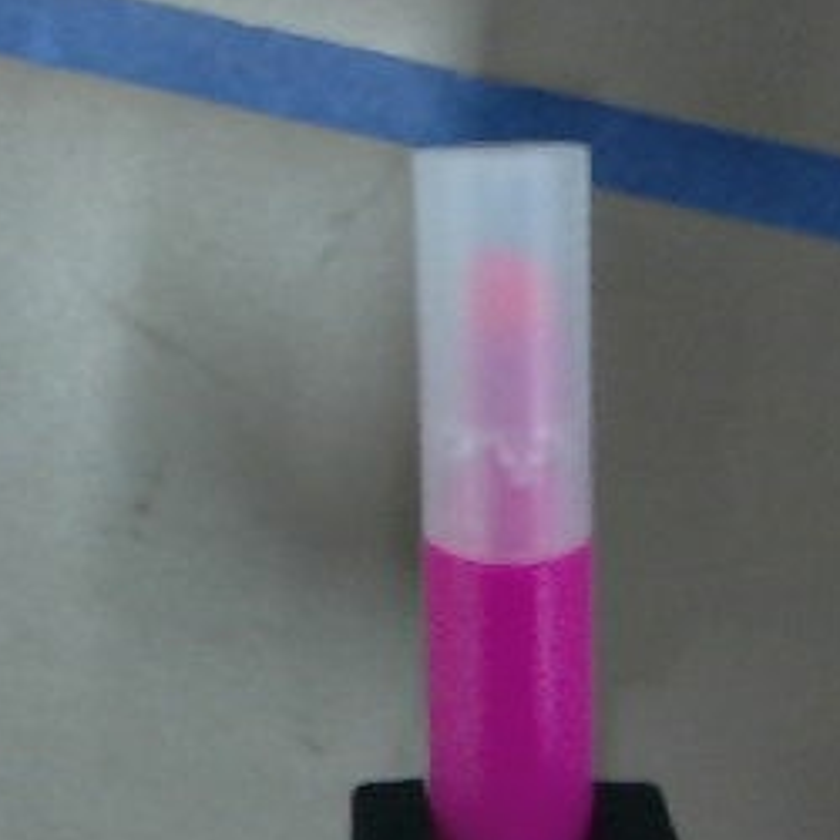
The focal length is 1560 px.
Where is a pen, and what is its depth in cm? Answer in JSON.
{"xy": [498, 213], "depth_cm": 14.4}
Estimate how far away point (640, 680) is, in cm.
20.1
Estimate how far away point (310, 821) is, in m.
0.208
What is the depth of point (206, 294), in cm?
19.6
